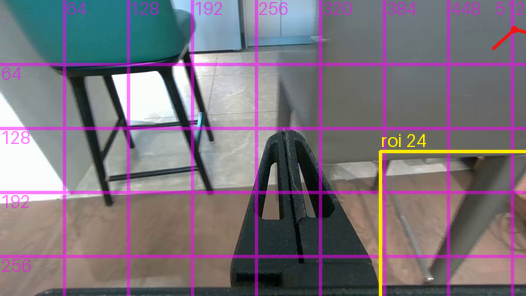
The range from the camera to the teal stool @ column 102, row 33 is 63.5 cm.
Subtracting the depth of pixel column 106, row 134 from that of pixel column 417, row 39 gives -105.5 cm.
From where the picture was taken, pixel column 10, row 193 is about 102.6 cm away.
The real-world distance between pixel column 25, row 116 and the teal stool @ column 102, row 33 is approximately 48.3 cm.
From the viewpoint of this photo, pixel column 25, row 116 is 85.7 cm away.
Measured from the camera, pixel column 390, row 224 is 92.5 cm away.
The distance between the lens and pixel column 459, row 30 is 28.8 cm.
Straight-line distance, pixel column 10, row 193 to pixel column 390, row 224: 145.2 cm.
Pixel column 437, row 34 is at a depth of 28.9 cm.
